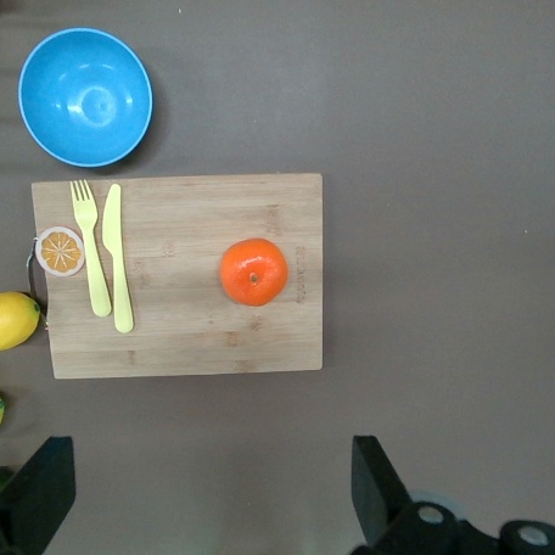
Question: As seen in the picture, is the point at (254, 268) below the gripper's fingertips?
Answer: no

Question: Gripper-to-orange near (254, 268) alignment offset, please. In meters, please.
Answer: right: 0.022 metres / up: 0.033 metres

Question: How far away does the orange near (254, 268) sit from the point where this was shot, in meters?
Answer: 0.496 metres

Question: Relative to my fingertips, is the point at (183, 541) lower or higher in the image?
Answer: lower

